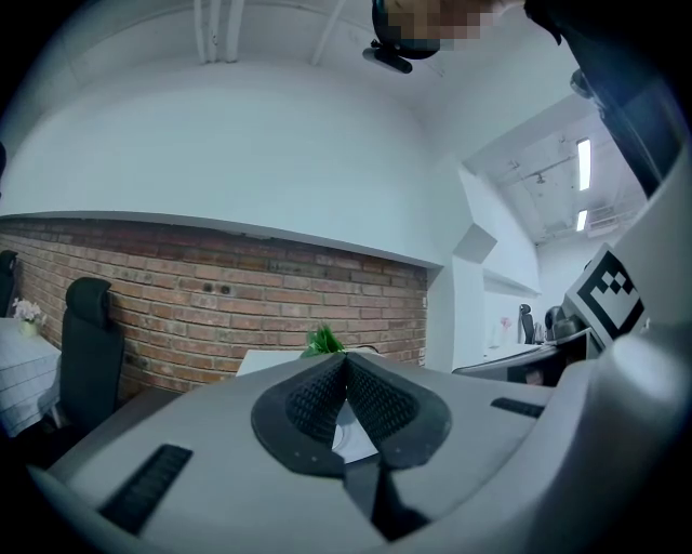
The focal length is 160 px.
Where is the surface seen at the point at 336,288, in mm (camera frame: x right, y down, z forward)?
(-39, 60, 725)

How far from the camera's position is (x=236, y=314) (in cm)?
54.0

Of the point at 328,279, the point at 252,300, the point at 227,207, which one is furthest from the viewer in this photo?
the point at 328,279

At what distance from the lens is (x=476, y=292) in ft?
2.905

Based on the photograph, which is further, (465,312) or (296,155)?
(465,312)

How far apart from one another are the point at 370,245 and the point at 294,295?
37.5cm

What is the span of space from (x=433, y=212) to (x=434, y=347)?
818mm

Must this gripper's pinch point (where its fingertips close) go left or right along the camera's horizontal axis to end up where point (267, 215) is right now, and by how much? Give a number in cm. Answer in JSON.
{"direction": "left", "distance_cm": 27.7}

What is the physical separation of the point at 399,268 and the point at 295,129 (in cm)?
90.7

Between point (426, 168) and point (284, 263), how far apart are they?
1.164m

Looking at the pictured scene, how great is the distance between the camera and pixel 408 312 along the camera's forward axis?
87.2 centimetres

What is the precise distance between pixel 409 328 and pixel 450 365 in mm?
307

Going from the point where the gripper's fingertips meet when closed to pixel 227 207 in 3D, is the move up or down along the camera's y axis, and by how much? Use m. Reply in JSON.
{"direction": "up", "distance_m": 0.284}

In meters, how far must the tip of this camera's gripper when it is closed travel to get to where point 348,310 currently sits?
0.630

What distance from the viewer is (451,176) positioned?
0.840m

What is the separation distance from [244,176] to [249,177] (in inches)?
0.69

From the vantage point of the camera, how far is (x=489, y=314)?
1.333m

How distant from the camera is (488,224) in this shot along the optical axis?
821 millimetres

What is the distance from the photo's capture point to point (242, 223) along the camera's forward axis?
0.481m

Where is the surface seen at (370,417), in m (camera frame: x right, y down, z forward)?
(0.014, 0.082, 0.076)

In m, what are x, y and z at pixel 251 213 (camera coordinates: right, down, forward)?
(-0.321, -0.209, 0.492)

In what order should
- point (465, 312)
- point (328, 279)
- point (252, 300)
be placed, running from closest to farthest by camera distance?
1. point (252, 300)
2. point (328, 279)
3. point (465, 312)

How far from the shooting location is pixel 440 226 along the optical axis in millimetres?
900

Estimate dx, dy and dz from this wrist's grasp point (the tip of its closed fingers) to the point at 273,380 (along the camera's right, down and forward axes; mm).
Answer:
(-44, -1, -41)

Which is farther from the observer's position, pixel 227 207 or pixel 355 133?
pixel 355 133

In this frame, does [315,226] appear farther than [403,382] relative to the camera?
Yes

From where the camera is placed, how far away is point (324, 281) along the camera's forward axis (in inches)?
27.77
